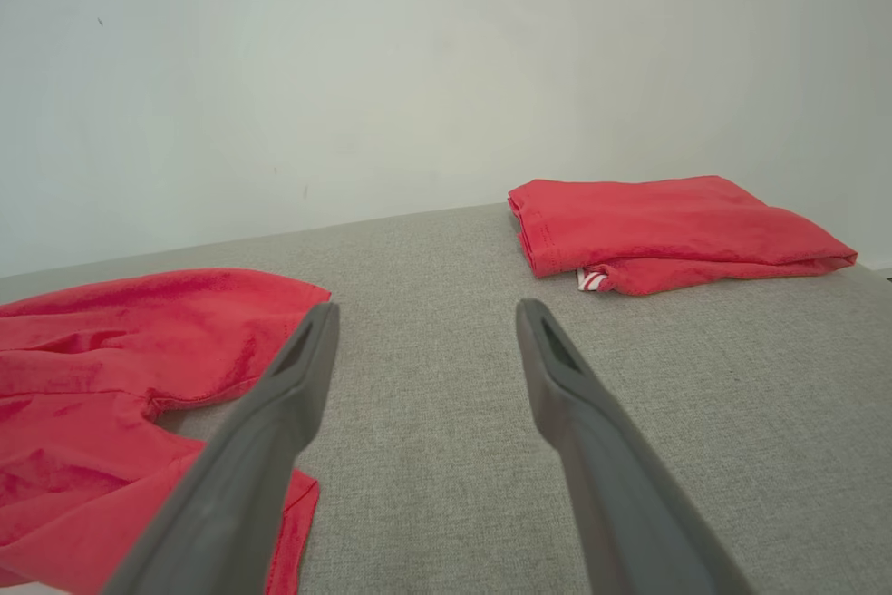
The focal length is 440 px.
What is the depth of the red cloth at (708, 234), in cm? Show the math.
Actual size ≈ 22.3 cm
Edges: (519, 238), (825, 232)
Size in pixels = √((825 − 519)² + (238 − 232)²) = 306 px
Depth = focal length × actual size ÷ size in pixels = 440 × 22.3 ÷ 306 = 32.1 cm
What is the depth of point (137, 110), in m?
0.572
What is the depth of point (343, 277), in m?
0.364
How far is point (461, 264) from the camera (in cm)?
36.1
